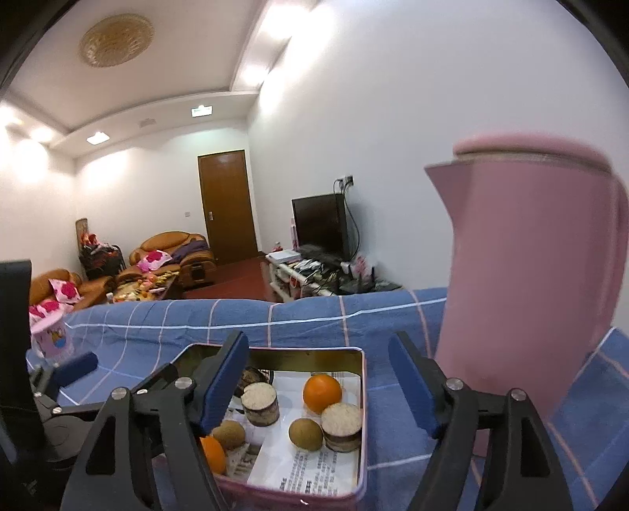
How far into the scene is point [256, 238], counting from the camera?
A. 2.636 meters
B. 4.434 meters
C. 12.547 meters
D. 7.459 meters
B
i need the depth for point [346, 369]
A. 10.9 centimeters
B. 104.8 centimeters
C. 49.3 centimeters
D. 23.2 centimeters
D
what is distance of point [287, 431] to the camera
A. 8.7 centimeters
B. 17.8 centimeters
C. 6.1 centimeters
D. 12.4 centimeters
B
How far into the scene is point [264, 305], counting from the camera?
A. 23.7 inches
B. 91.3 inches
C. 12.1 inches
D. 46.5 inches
C
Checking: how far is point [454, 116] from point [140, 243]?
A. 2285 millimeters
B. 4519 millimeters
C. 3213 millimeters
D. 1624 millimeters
B
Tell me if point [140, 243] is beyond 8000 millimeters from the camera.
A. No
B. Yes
A
